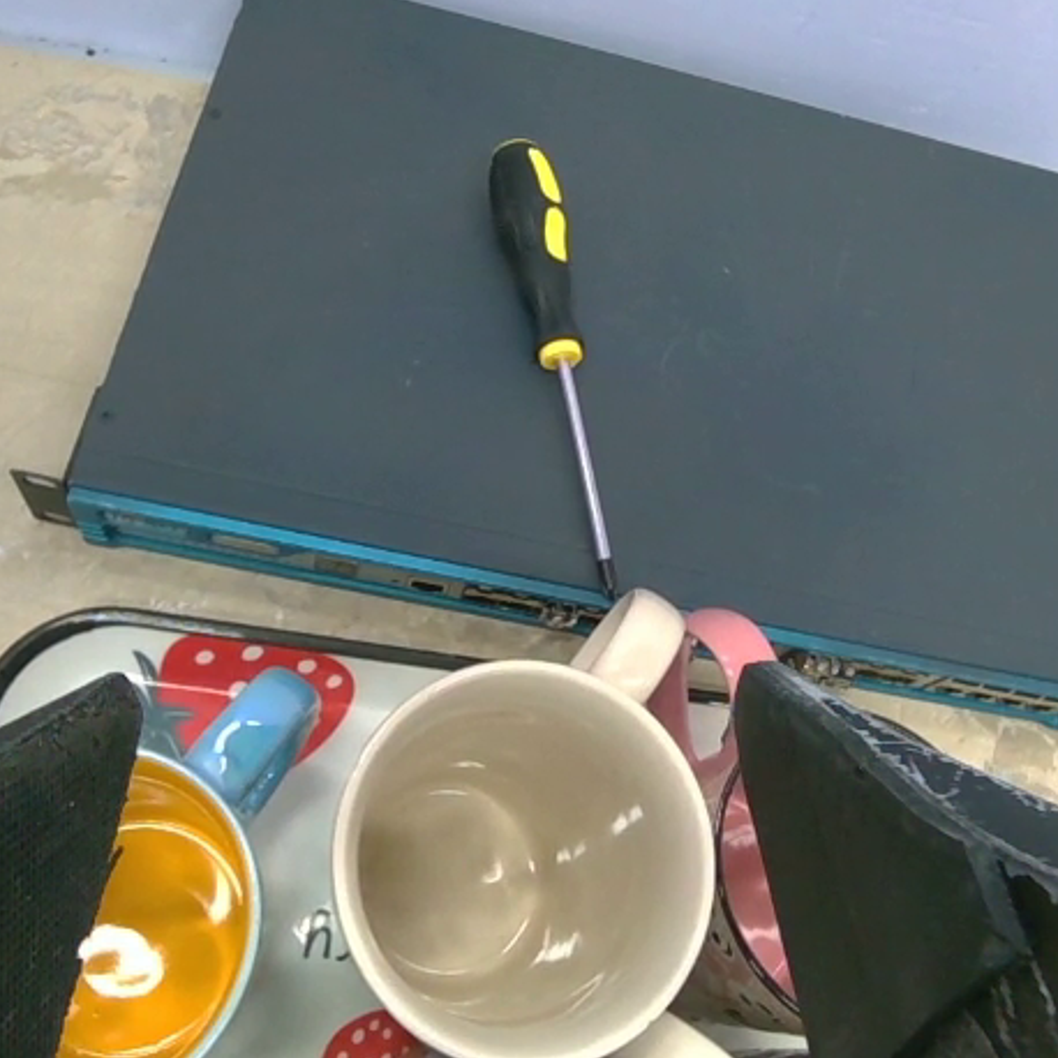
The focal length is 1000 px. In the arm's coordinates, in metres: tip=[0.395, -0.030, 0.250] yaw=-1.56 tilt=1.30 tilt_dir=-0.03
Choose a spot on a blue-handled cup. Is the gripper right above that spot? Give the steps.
Blue-handled cup: at (176, 925)
Where the gripper would land: (380, 816)
Offset right in the picture ≈ -0.047 m
Offset up in the picture ≈ -0.024 m
Picture right, in the arm's axes = (cos(yaw), sin(yaw)) = (cos(-1.56), sin(-1.56)) = (0.011, -1.000)
Picture up, in the arm's axes = (-sin(yaw), cos(yaw)) = (1.000, 0.011)
Move = offset right × picture right + offset up × picture up = -0.047 × (0.011, -1.000) + (-0.024) × (1.000, 0.011) = (-0.025, 0.047) m
New position = tip + move = (0.395, -0.030) + (-0.025, 0.047) = (0.370, 0.017) m
Distance to move = √((-0.025)² + 0.047²) = 0.053 m
Lined up (within 0.02 m)? 0.053 ≥ 0.02, so no
